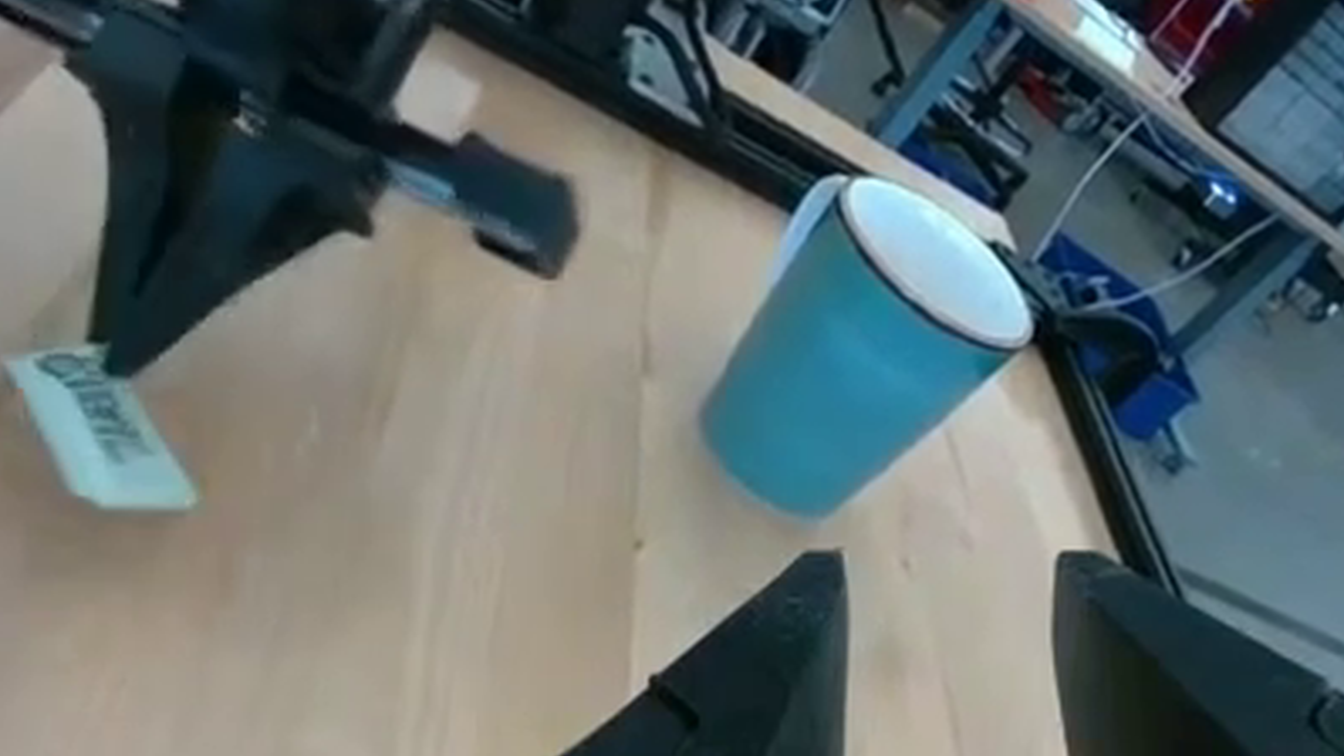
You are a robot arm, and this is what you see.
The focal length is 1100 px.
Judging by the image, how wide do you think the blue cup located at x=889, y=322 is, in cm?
8.7 centimeters
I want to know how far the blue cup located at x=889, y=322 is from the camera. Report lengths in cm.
39.0 centimeters
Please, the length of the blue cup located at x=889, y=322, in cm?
13.8 centimeters
